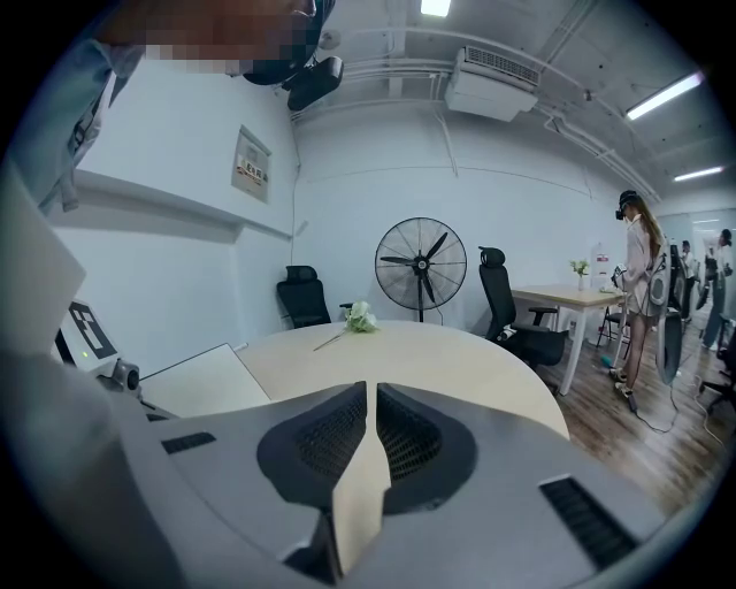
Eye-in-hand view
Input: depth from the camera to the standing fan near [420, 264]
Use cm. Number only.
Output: 141.5
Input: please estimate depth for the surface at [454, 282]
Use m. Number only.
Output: 1.446
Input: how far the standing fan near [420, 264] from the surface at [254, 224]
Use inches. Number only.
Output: 54.5
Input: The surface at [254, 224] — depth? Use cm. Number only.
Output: 115.0
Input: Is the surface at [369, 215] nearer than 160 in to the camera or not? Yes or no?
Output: yes
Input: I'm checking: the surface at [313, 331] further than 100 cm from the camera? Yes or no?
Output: no
